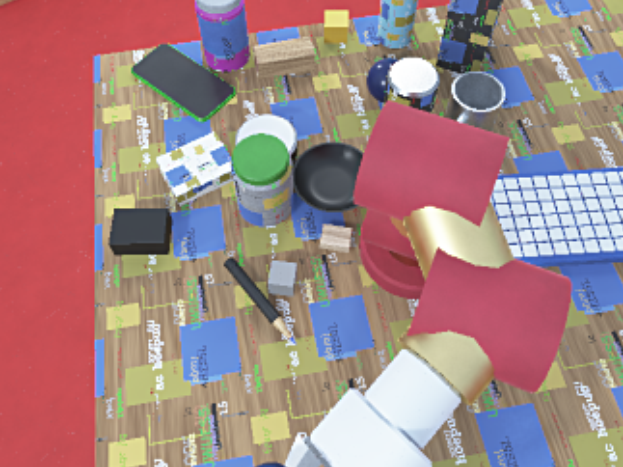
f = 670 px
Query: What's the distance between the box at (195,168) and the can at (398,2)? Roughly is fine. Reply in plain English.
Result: The 3D distance between the box at (195,168) and the can at (398,2) comes to 37 centimeters.
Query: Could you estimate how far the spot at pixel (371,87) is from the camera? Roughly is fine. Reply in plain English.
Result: The distance from the camera to the spot at pixel (371,87) is 93 centimeters.
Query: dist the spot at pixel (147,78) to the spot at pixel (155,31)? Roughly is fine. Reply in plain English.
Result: Measured point to point, the spot at pixel (147,78) and the spot at pixel (155,31) are 104 centimeters apart.
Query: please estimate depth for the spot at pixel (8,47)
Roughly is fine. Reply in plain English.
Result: From the look of it, the spot at pixel (8,47) is 190 centimeters from the camera.
